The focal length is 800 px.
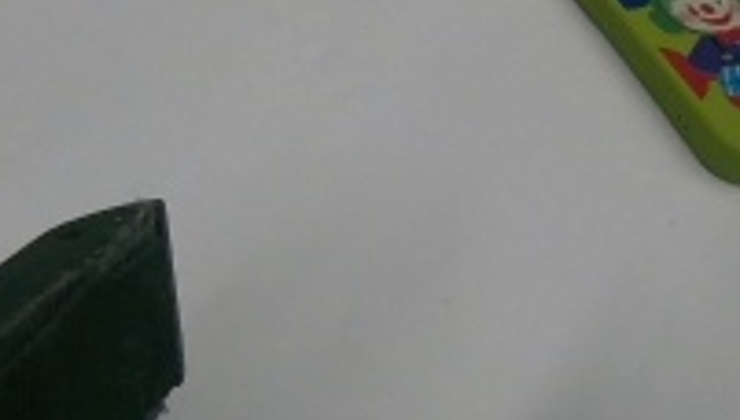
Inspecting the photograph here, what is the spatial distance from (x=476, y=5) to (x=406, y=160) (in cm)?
8.2

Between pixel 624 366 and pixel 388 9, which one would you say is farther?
pixel 388 9

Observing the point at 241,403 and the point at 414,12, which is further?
the point at 414,12

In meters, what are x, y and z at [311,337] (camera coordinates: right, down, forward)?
(-0.014, 0.032, 0.206)

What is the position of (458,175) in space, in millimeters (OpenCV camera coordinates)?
(27, -11, 239)

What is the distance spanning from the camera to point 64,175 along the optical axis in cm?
24.0

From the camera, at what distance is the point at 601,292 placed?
213 millimetres

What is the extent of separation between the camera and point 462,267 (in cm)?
21.8

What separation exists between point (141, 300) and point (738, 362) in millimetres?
169

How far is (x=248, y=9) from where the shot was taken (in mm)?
287

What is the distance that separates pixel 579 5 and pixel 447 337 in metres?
0.15

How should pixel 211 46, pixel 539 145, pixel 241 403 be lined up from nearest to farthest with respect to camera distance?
pixel 241 403
pixel 539 145
pixel 211 46

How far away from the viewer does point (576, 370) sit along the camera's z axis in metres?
0.20

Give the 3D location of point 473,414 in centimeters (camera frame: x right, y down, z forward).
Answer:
(2.5, 4.9, 19.2)

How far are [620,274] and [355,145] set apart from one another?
88 mm

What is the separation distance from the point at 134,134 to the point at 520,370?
13.4 centimetres

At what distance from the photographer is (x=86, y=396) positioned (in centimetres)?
7.4

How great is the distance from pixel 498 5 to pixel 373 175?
9.6 centimetres

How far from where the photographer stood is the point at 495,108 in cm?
25.7

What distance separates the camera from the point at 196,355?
0.669 feet

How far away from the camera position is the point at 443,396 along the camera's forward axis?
195 millimetres

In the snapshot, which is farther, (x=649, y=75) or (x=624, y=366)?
(x=649, y=75)

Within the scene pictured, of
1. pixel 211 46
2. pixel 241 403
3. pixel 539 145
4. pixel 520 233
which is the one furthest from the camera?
pixel 211 46
